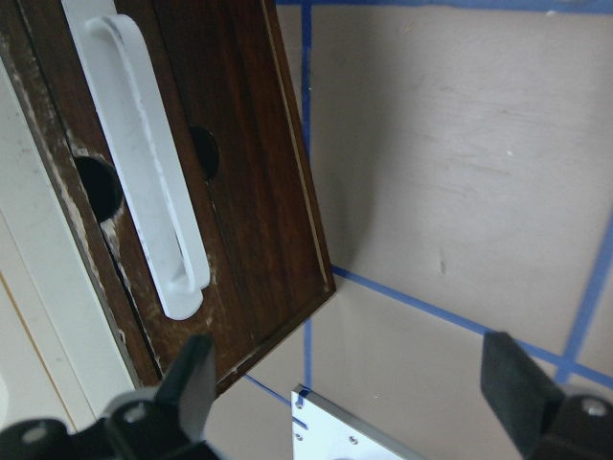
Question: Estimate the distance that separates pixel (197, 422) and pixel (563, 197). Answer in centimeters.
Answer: 26

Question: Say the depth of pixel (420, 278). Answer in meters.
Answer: 0.38

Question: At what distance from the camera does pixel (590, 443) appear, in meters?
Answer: 0.08

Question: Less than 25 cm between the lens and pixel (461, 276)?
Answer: no

